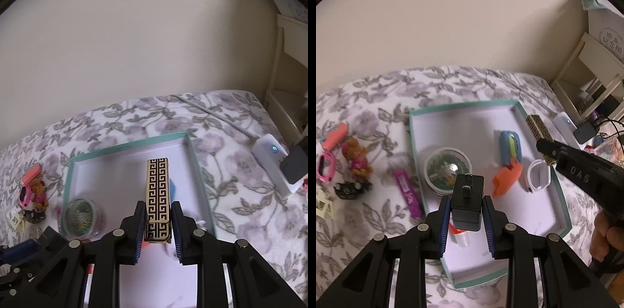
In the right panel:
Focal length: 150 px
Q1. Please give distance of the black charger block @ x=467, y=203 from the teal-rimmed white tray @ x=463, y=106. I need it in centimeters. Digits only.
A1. 20.8

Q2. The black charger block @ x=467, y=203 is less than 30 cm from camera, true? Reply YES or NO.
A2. YES

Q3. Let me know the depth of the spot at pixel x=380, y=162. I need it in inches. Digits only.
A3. 8.5

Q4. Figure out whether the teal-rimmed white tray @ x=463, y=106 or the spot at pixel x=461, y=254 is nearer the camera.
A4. spot at pixel x=461, y=254

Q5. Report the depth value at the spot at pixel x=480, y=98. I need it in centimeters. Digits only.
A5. 32.1

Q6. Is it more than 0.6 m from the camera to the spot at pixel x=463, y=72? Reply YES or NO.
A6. NO

